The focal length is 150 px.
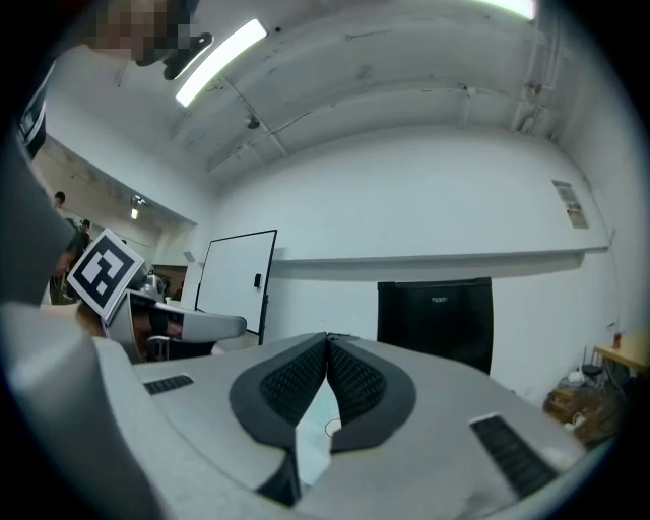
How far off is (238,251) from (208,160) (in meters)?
2.378

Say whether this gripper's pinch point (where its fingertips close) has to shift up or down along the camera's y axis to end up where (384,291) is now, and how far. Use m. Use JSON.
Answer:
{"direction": "down", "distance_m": 0.059}

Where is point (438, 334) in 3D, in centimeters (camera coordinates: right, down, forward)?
(34.7, 23.4, 38.3)

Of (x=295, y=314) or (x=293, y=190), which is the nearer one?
(x=295, y=314)

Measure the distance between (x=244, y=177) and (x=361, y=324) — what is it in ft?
9.084

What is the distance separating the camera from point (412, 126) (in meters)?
1.231

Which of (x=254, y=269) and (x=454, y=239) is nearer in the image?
(x=454, y=239)

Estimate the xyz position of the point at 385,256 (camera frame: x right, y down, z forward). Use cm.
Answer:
(40.3, -1.9, 100.0)

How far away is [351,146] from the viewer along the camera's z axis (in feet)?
4.764

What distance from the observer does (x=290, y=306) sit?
4.420ft

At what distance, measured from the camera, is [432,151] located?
1066 millimetres

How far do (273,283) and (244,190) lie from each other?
160.2 centimetres

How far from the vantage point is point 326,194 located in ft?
4.506

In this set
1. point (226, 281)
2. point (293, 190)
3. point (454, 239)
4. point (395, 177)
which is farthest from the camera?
point (293, 190)

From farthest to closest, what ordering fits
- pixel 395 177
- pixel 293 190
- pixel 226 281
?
pixel 293 190, pixel 226 281, pixel 395 177

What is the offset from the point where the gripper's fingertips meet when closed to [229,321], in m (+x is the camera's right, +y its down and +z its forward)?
(-0.092, 0.011, 0.029)

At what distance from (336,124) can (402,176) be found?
3.456 ft

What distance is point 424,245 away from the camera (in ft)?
2.992

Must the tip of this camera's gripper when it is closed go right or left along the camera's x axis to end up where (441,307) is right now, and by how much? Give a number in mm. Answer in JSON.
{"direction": "right", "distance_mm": 368}

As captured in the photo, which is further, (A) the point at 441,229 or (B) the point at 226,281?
(B) the point at 226,281

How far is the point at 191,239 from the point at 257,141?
194.0 cm

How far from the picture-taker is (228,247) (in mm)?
1516

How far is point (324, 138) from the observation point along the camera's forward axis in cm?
162.7

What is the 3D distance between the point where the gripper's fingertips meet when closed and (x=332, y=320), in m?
1.142

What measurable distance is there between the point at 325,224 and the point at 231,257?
103.0 centimetres

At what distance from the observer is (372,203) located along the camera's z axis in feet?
3.795

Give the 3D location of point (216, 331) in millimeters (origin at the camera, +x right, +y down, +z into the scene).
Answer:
(-105, 70, 121)
